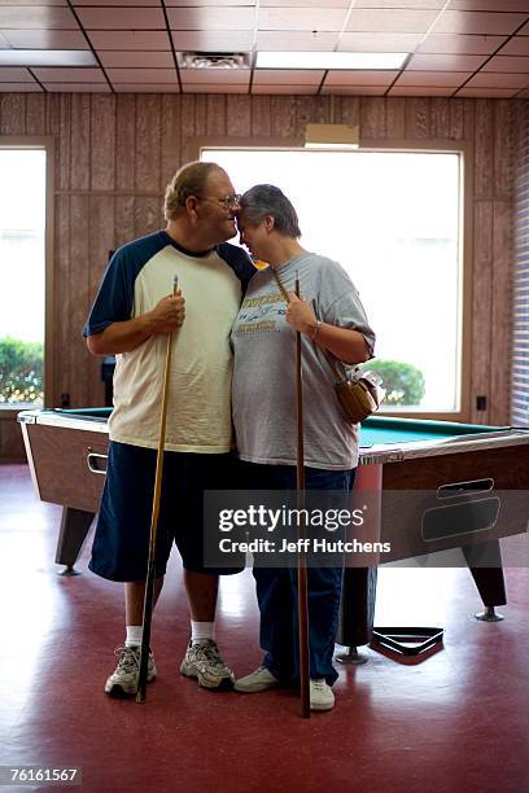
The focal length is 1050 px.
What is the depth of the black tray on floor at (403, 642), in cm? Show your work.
Endpoints: (372, 640), (443, 640)
Actual span ~ 23.8 cm
Apparent span = 443 - 372 = 71 px
Depth = focal length * actual span / apparent span = 1050 * 23.8 / 71 = 352.0 cm
